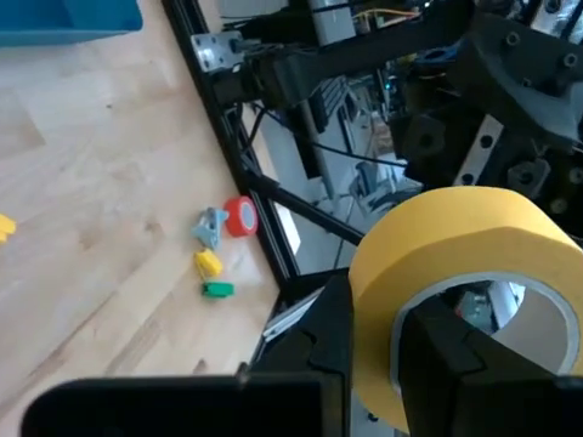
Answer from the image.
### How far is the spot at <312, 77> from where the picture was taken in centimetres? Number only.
56.7

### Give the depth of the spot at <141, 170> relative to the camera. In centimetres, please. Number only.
45.3

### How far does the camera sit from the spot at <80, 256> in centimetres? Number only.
36.0

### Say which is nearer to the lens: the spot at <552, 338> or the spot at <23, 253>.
spot at <552, 338>

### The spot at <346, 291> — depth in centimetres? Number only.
9.5

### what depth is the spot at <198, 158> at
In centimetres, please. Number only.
56.4

